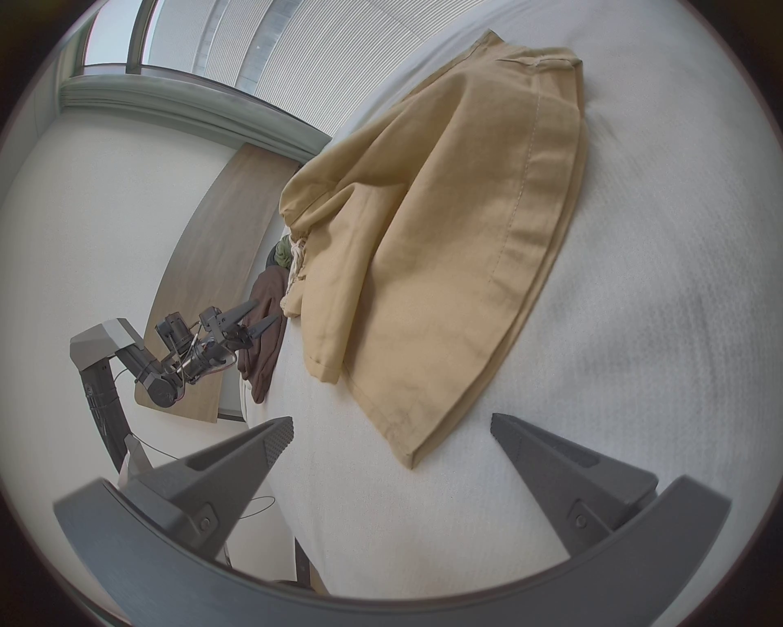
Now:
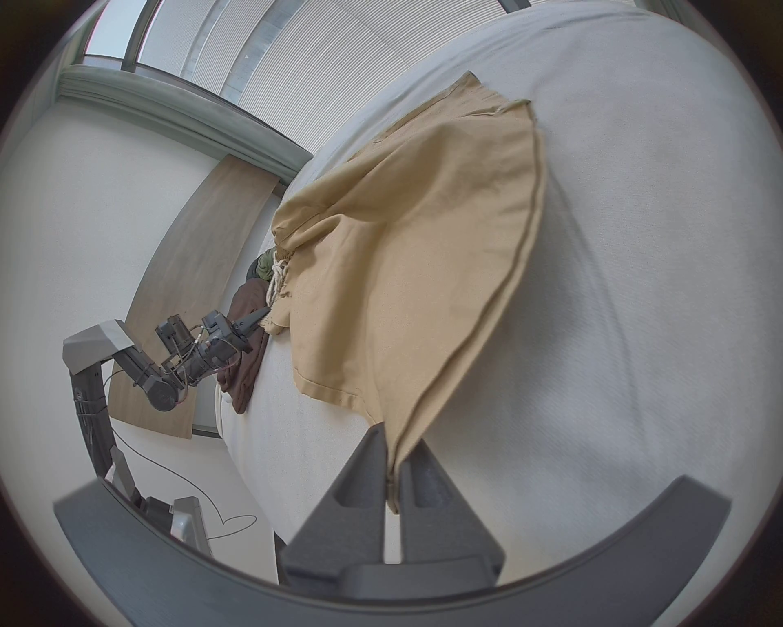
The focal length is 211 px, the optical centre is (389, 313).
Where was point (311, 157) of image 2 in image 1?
[330, 139]
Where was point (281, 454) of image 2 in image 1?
[293, 450]
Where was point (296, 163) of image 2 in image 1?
[315, 147]
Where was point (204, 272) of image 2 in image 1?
[227, 261]
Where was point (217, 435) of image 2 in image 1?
[242, 419]
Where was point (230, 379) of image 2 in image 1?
[250, 367]
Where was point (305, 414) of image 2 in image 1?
[315, 414]
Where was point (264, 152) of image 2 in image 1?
[282, 138]
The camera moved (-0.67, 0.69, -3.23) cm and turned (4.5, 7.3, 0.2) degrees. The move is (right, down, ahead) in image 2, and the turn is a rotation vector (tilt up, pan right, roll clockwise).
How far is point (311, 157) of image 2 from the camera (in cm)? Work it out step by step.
Same point in image 1: (330, 139)
Lens distortion: too large to triangulate
Estimated depth ≈ 105.1 cm
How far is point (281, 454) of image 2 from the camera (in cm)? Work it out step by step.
Same point in image 1: (293, 450)
Lens distortion: too large to triangulate
Estimated depth ≈ 22.2 cm
